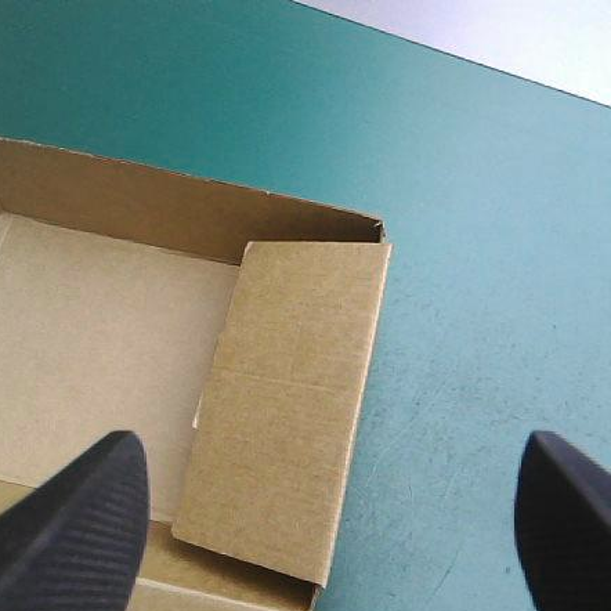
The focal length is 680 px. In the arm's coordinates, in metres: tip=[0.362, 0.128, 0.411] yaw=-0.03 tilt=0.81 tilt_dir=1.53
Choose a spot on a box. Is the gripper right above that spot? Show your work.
Box: pixel (72, 296)
Going straight down, the gripper lands at: (311, 584)
Error right in the image ≈ -0.172 m
Error up in the image ≈ 0.181 m
Image right, in the arm's axes = (cos(yaw), sin(yaw)) = (cos(-0.03), sin(-0.03)) = (1.000, -0.030)
Image up, in the arm's axes = (-sin(yaw), cos(yaw)) = (0.030, 1.000)
Move = error right · image right + error up · image up = -0.172 · (1.000, -0.030) + 0.181 · (0.030, 1.000) = (-0.167, 0.186) m
Goal = tip + move = (0.362, 0.128) + (-0.167, 0.186) = (0.195, 0.314) m
Length of the move = √((-0.167)² + 0.186²) = 0.250 m
Lined up (within 0.02 m)? 0.250 ≥ 0.02, so no
